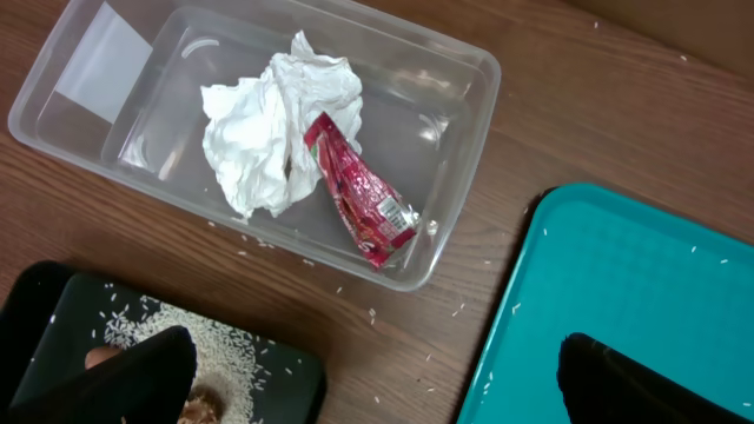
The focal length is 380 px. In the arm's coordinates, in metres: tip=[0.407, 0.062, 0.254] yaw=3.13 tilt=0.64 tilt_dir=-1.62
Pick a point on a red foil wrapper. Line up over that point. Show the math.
Red foil wrapper: pixel (381, 223)
Going straight down, the gripper lands at: (369, 302)
Offset right in the image ≈ 0.009 m
Offset up in the image ≈ 0.071 m
Image right, in the arm's axes = (cos(yaw), sin(yaw)) = (cos(3.13), sin(3.13)) = (-1.000, 0.012)
Image up, in the arm's axes = (-sin(yaw), cos(yaw)) = (-0.012, -1.000)
Move = offset right * image right + offset up * image up = 0.009 * (-1.000, 0.012) + 0.071 * (-0.012, -1.000) = (-0.010, -0.071) m
Goal = tip + move = (0.407, 0.062) + (-0.010, -0.071) = (0.397, -0.009) m
Distance to move = sqrt((-0.010)^2 + (-0.071)^2) = 0.072 m
Lined up already (within 0.02 m)? 0.072 >= 0.02, so no
